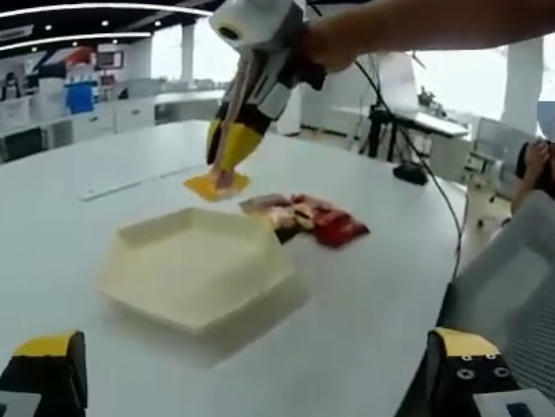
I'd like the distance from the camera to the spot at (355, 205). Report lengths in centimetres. 53.3
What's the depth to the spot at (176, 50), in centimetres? 509.4
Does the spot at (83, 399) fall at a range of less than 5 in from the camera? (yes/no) yes
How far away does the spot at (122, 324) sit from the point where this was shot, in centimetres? 23.7
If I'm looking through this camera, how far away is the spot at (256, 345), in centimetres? 23.9
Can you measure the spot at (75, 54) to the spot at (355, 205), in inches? 263.9
